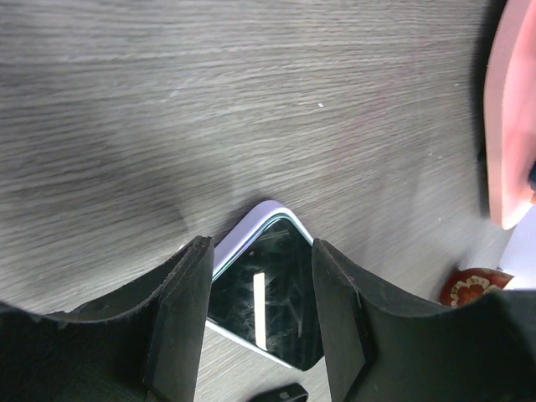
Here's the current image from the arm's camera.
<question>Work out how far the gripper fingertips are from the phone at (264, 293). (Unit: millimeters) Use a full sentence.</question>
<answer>The phone at (264, 293) sits 57 millimeters from the gripper's fingertips.</answer>
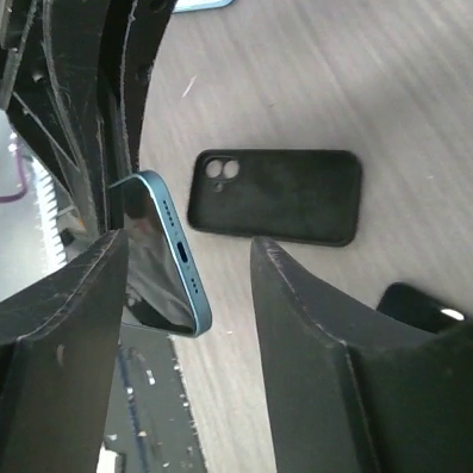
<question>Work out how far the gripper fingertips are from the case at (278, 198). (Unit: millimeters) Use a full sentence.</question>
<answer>The case at (278, 198) sits 250 millimeters from the gripper's fingertips.</answer>
